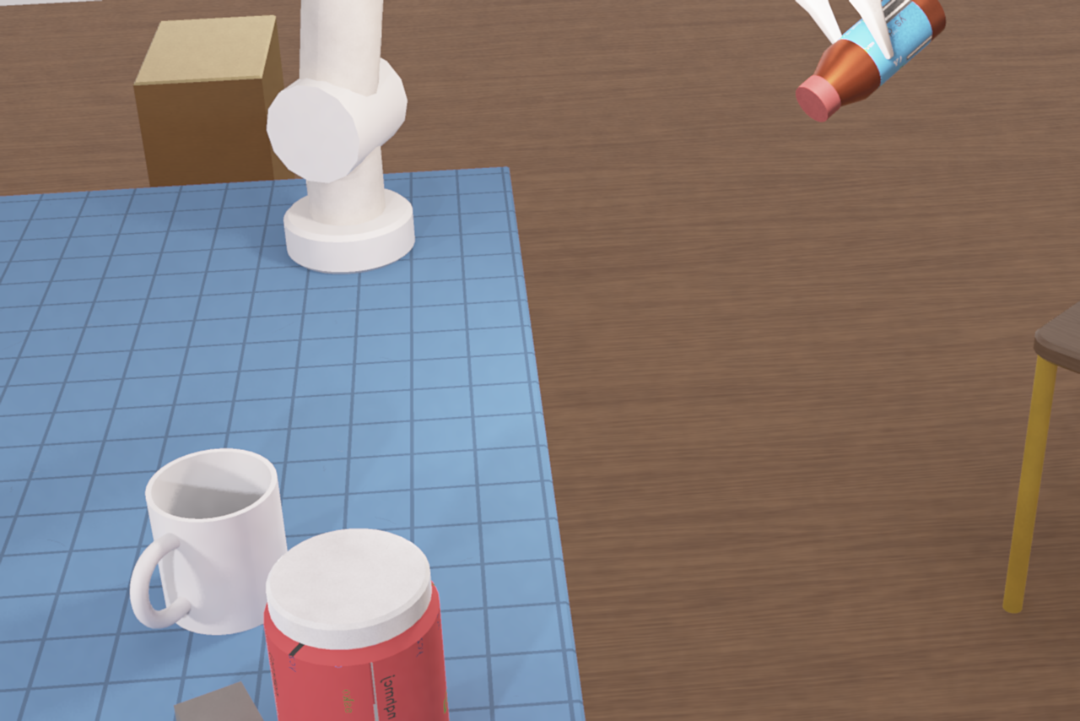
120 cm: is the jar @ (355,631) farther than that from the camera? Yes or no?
No.
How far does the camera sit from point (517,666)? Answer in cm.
89.5 cm.
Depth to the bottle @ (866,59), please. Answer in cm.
110.4 cm.
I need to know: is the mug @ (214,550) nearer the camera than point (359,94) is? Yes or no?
Yes.
